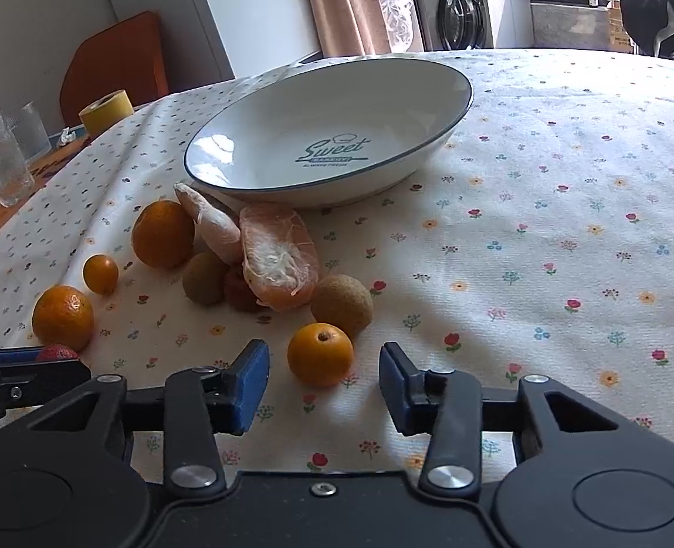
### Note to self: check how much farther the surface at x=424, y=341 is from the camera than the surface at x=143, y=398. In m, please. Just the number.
0.092

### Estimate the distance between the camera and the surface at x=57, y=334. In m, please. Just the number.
0.207

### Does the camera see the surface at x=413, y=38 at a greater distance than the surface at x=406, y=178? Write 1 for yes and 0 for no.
1

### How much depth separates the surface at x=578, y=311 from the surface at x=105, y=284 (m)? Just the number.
0.086

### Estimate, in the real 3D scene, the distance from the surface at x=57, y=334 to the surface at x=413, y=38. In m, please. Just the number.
1.596

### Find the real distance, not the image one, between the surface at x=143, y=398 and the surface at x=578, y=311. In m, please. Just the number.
0.166

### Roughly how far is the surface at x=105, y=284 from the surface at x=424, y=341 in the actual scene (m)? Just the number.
0.199

